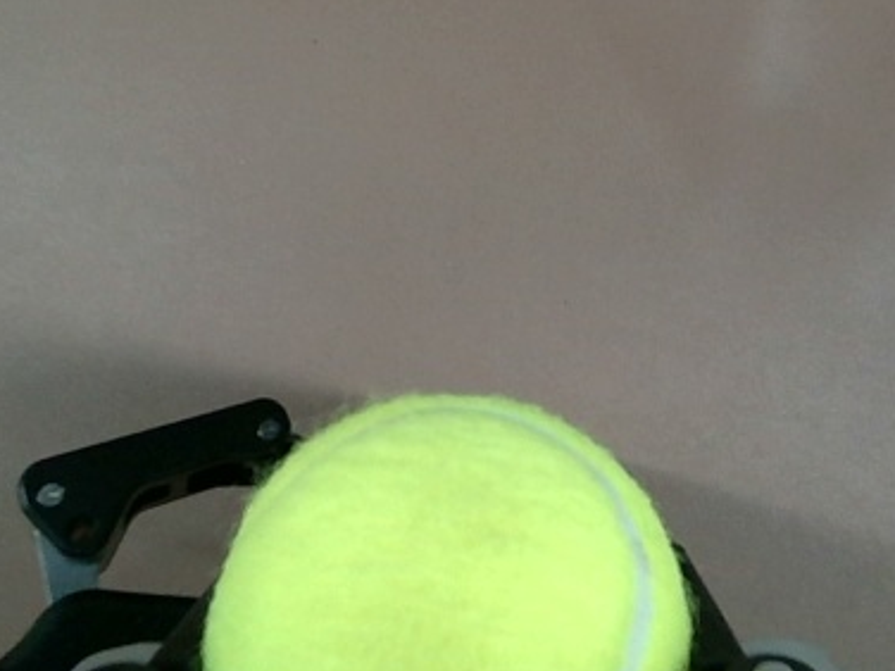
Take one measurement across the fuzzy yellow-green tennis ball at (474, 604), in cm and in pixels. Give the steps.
Physical span ≈ 6.4 cm
Edges: (210, 604), (689, 604)
Span in the image = 689 − 210 = 479 px
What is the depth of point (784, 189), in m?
0.40
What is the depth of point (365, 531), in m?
0.12
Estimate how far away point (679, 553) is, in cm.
14.2
